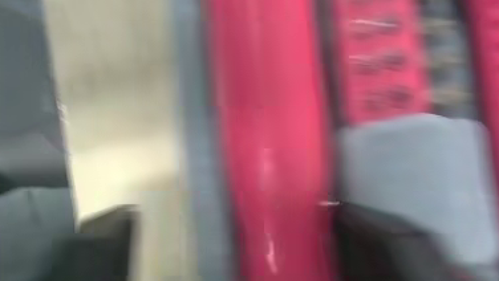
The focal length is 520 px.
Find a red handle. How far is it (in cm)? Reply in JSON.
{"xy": [266, 117], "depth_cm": 10.3}
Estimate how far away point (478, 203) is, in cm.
10.0
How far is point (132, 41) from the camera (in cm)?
13.3
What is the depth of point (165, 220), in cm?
12.6
